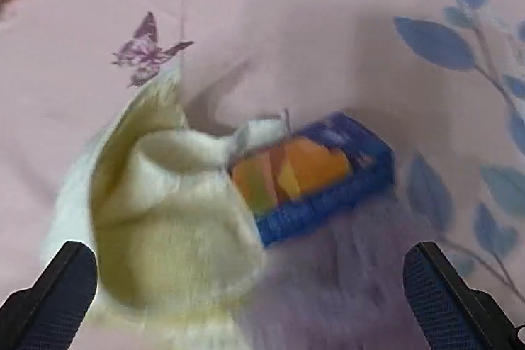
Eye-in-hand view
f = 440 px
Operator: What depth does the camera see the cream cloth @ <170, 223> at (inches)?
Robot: 7.8 inches
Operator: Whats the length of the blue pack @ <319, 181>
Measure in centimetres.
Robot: 6.9 centimetres
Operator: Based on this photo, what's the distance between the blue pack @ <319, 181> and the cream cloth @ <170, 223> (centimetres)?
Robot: 7.1 centimetres
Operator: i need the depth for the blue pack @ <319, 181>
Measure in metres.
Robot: 0.192 metres
